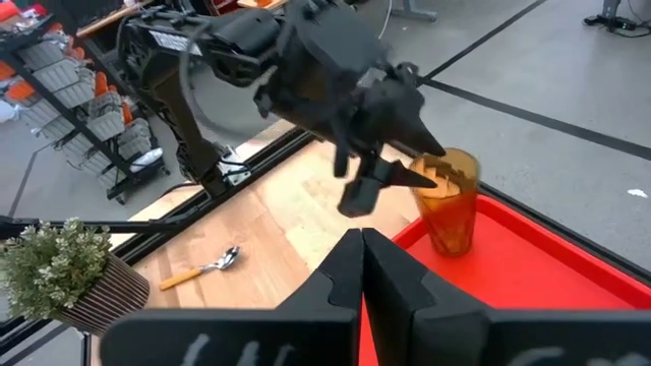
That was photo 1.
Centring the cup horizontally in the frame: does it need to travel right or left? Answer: left
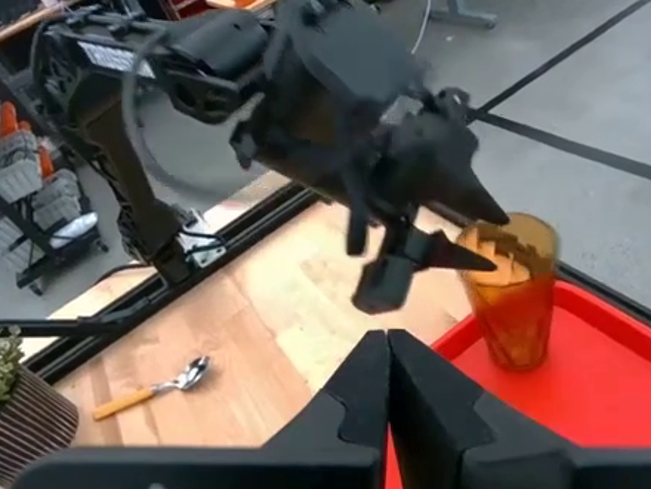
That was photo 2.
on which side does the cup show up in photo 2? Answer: right
